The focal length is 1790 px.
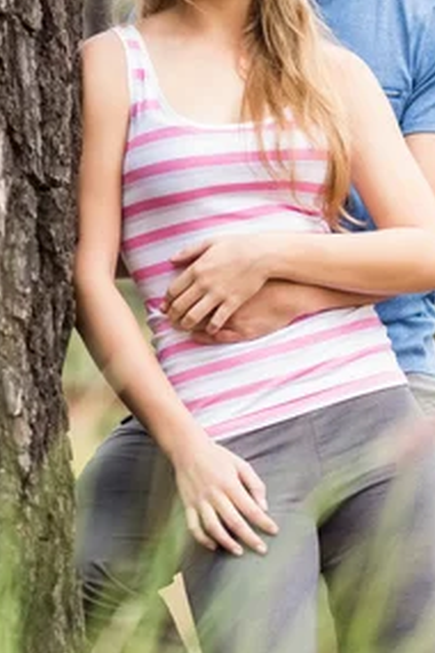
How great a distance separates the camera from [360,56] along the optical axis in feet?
10.6

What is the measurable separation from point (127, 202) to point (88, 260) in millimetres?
131

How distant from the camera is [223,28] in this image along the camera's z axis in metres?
2.97

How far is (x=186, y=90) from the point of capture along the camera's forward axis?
286 centimetres

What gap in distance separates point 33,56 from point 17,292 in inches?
14.1

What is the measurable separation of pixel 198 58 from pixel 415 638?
100 cm

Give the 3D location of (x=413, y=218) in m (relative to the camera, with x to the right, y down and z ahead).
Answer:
(0.32, -0.17, 2.89)

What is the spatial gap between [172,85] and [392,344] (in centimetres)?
64

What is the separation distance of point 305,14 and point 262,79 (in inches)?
6.4

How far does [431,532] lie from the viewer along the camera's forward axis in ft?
9.42

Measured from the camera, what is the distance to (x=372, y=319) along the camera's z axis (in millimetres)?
2972

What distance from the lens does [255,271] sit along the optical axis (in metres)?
2.75

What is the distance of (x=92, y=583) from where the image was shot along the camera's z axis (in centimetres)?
284

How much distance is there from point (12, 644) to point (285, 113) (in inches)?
36.5

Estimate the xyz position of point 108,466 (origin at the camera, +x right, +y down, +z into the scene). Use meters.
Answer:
(-0.18, 0.23, 2.94)

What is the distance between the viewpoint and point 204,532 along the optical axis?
2687mm

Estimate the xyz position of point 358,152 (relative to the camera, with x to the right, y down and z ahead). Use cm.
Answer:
(23, -28, 288)

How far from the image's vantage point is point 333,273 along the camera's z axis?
2.81m
